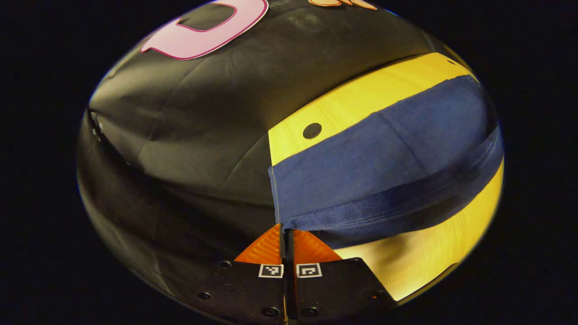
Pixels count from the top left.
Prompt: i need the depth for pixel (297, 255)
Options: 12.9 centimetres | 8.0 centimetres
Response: 8.0 centimetres

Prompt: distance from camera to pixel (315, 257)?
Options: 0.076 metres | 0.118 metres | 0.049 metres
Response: 0.076 metres

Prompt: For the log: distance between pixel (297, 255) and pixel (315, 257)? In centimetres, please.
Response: 1.3 centimetres.

